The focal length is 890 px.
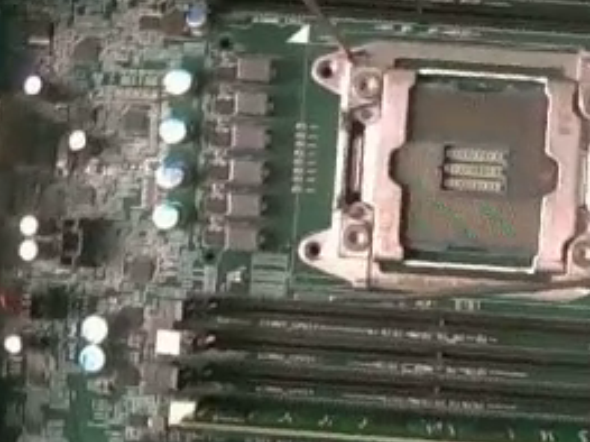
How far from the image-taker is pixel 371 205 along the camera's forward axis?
270 millimetres

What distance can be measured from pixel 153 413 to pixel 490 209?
123 millimetres

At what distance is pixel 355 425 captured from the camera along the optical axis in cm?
27.4

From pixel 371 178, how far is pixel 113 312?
9.1 cm

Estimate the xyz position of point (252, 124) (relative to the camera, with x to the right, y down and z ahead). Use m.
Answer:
(-0.012, -0.029, 0.272)

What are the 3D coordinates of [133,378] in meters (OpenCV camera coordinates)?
(-0.050, 0.049, 0.282)

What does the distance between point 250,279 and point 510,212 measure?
0.273 ft

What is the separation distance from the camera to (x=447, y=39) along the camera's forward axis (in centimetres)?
27.2

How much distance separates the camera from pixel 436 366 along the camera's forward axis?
0.270 meters

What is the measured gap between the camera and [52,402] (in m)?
0.285

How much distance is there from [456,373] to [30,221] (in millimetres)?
137

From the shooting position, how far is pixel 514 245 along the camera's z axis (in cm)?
26.6

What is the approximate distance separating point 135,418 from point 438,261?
107mm

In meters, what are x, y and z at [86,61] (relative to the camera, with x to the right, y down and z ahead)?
(-0.065, -0.050, 0.283)

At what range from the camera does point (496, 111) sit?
0.267m

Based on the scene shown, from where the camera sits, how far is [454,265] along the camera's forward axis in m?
0.266

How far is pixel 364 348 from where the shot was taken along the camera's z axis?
270mm

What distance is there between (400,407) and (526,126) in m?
0.095
